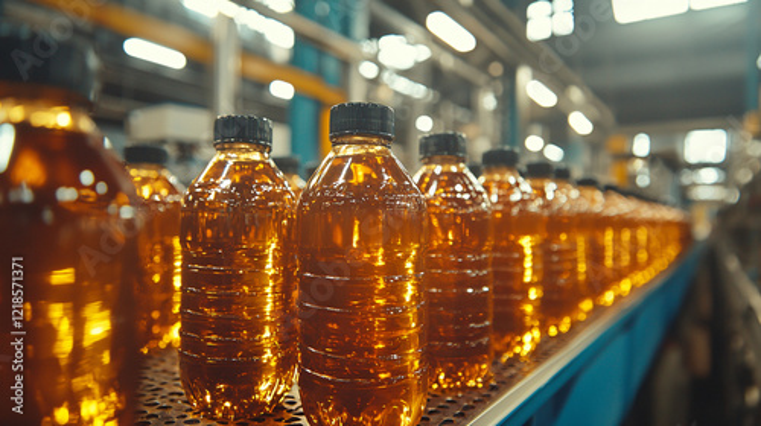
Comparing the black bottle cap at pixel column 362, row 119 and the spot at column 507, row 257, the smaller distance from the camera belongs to the black bottle cap at pixel column 362, row 119.
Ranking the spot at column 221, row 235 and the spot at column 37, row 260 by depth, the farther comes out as the spot at column 221, row 235.
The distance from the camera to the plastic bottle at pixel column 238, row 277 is 0.365m.
